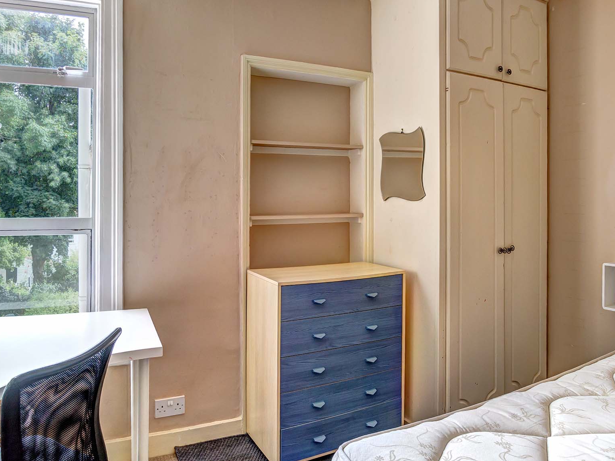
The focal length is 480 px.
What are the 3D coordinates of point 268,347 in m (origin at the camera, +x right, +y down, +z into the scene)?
(-0.18, 0.56, 2.34)

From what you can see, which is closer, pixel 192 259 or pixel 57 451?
pixel 57 451

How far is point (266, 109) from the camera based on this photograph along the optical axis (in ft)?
9.12

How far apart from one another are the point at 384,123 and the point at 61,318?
1.92 meters

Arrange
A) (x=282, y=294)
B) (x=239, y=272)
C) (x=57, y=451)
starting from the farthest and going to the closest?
1. (x=239, y=272)
2. (x=282, y=294)
3. (x=57, y=451)

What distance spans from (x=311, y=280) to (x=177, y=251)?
0.73 metres

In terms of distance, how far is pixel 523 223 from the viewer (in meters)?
2.72

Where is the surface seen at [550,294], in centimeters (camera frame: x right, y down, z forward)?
(149, 39, 287)

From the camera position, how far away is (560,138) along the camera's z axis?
2789 millimetres

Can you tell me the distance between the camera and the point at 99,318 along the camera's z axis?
7.14 feet

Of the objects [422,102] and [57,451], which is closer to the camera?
[57,451]

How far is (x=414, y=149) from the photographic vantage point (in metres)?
2.55

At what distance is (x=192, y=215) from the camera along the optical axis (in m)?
2.54

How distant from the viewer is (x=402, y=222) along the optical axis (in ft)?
8.76

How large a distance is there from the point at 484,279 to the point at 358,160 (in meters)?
1.03

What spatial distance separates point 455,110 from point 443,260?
0.78 meters

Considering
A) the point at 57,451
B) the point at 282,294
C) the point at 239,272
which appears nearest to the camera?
the point at 57,451

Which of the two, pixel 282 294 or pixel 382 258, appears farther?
pixel 382 258

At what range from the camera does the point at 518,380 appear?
275 centimetres

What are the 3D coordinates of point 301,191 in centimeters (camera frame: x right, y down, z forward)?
(-3, -24, 289)

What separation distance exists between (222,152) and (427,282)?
4.21 ft

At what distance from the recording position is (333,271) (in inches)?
102

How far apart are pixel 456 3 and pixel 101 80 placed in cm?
183
